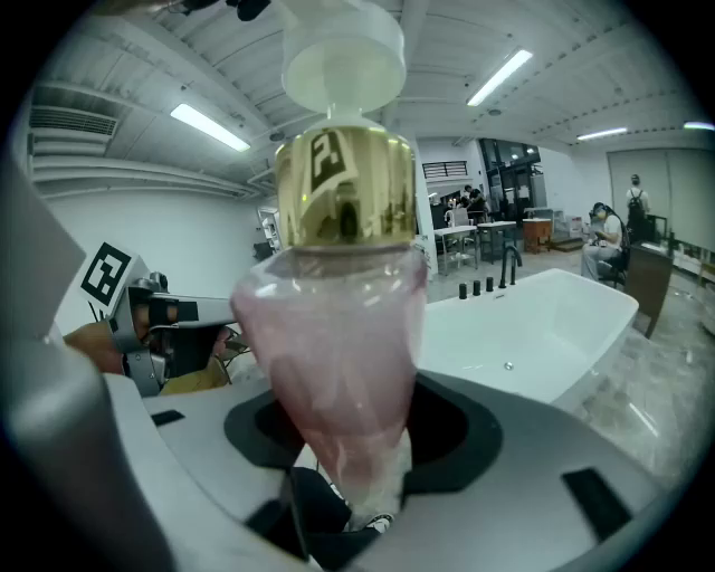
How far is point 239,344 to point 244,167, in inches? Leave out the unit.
125.7
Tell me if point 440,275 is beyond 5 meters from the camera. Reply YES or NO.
NO.
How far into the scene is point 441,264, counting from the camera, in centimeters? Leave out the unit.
322.7
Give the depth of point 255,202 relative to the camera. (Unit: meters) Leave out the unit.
3.736
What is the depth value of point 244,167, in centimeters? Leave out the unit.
240.3
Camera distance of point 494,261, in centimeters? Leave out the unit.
294.3
